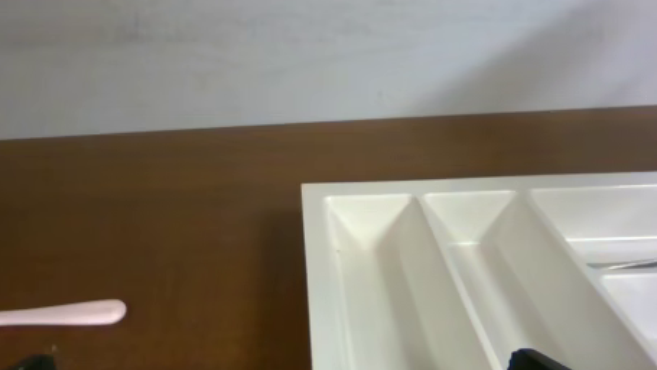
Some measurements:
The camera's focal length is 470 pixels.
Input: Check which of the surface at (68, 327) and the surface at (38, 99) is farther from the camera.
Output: The surface at (38, 99)
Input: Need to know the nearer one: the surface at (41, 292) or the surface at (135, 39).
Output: The surface at (41, 292)
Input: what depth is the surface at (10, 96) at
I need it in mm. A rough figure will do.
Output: 556 mm
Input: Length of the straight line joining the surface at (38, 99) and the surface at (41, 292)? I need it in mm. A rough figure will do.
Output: 325 mm
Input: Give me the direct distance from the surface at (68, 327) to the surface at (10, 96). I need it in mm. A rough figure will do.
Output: 385 mm
